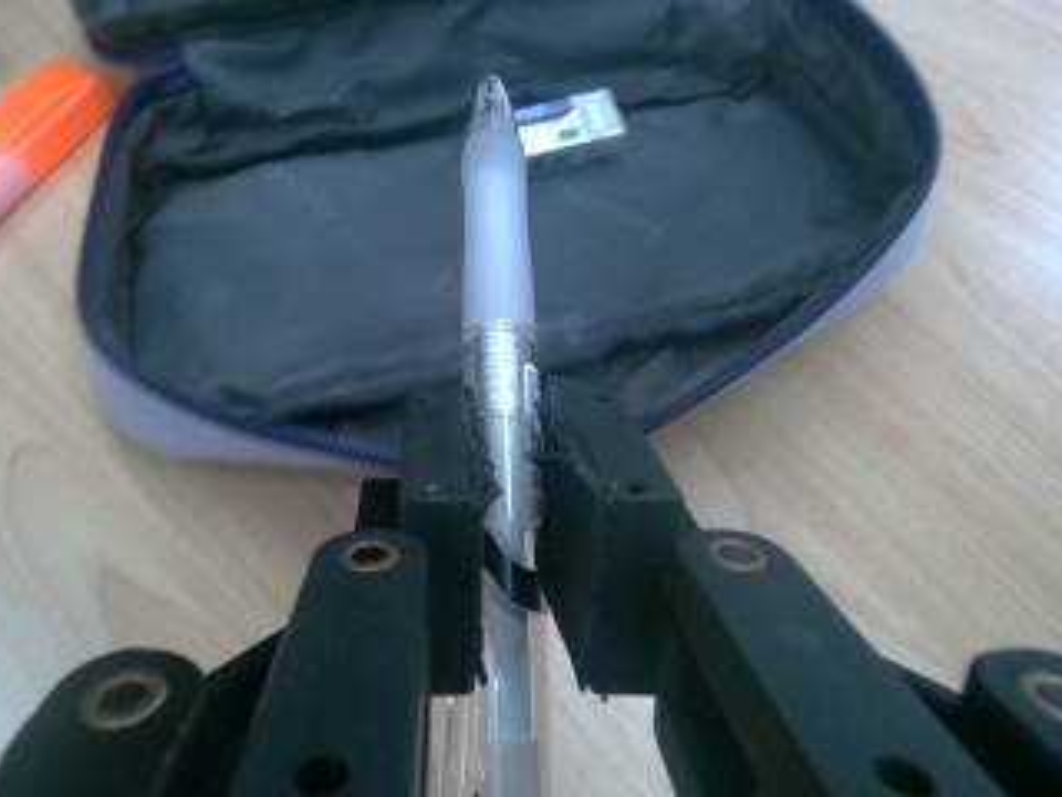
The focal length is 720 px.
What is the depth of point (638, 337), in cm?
17.7
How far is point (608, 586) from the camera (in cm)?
7.6
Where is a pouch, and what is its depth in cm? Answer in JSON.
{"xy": [277, 234], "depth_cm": 20.3}
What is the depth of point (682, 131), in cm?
22.0
